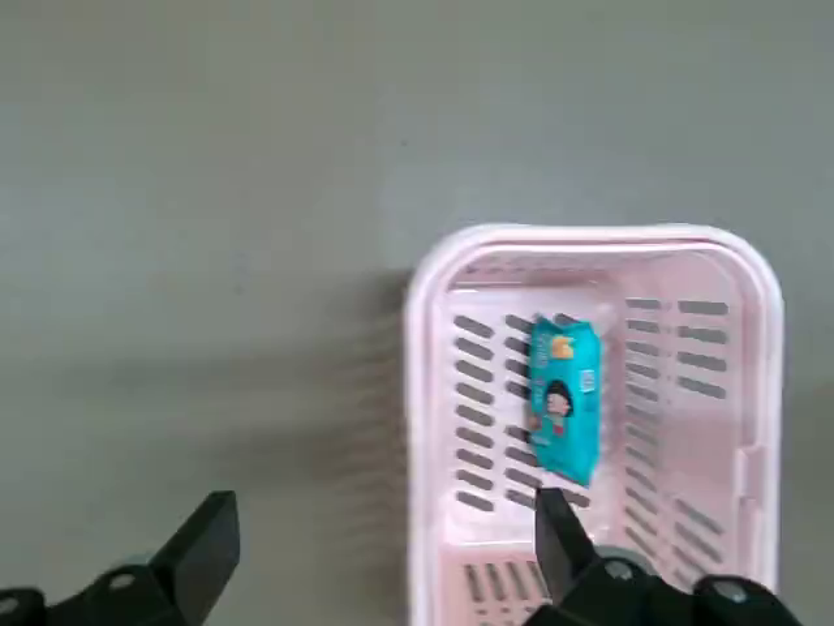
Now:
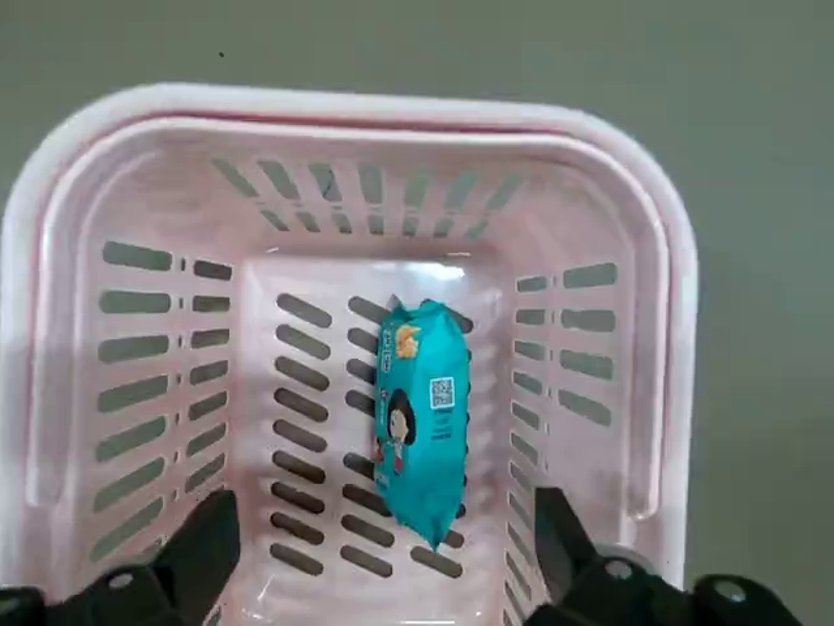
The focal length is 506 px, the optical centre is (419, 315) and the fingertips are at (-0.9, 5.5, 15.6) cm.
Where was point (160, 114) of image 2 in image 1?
[486, 243]
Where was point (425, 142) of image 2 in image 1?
[618, 251]
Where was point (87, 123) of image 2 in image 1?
[450, 250]
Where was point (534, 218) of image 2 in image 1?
[660, 270]
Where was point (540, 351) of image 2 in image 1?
[655, 350]
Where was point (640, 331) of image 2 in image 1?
[747, 346]
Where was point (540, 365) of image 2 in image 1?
[656, 359]
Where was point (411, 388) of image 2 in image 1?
[569, 379]
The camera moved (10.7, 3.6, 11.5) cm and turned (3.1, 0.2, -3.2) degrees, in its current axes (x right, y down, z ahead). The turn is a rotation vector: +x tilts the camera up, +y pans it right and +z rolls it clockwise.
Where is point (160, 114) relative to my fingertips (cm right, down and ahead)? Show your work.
Same point in image 1: (486, 243)
Lens distortion: small
With the camera's turn undone = (486, 243) rotated by (-3.1, -0.2, 3.2) degrees = (487, 275)
Parallax in x = 487 - 160 = 327 px
Pixels from centre = 487 - 419 = 68 px
Depth = (focal length * move right - pixels from centre * move ahead) / parallax = (506 * 10.7 - 68 * 11.5) / 327 = (5414.2 - 782) / 327 = 4632.2 / 327 = 14.2 cm
Right of the camera = (x - centre x) * depth / focal length = (160 - 419) * 14.2 / 506 = -7.3 cm
Down from the camera = (y - centre y) * depth / focal length = (114 - 315) * 14.2 / 506 = -5.6 cm
From the fingertips = (right, down, depth) - fingertips = (-7.3, -5.6, 14.2) - (-0.9, 5.5, 15.6) = (-6.4, -11.1, -1.4) cm
If I closed now, would that point be between the fingertips? no
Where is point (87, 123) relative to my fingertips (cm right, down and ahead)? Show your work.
Same point in image 1: (450, 250)
Lens distortion: small
With the camera's turn undone = (450, 250) rotated by (-3.1, -0.2, 3.2) degrees = (451, 279)
Parallax in x = 451 - 87 = 364 px
Pixels from centre = 451 - 419 = 32 px
Depth = (focal length * move right - pixels from centre * move ahead) / parallax = (506 * 10.7 - 32 * 11.5) / 364 = (5414.2 - 368) / 364 = 5046.2 / 364 = 13.9 cm
Right of the camera = (x - centre x) * depth / focal length = (87 - 419) * 13.9 / 506 = -9.1 cm
Down from the camera = (y - centre y) * depth / focal length = (123 - 315) * 13.9 / 506 = -5.3 cm
From the fingertips = (right, down, depth) - fingertips = (-9.1, -5.3, 13.9) - (-0.9, 5.5, 15.6) = (-8.2, -10.8, -1.7) cm
If I closed now, would that point be between the fingertips? no
